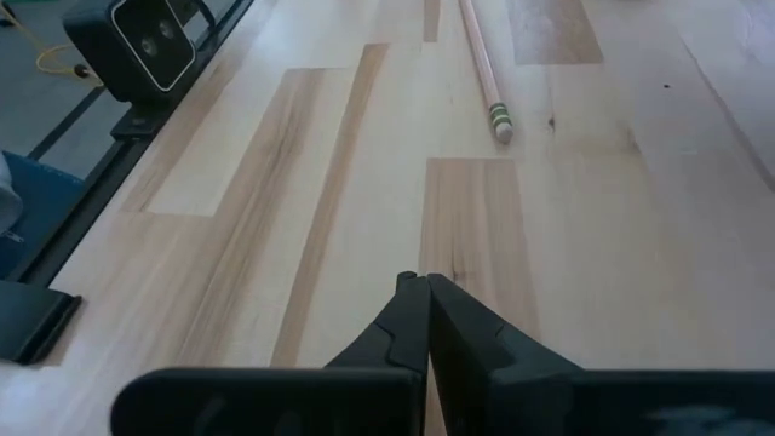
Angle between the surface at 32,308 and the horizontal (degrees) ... 8
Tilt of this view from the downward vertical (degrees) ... 39
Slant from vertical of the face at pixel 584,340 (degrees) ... 90
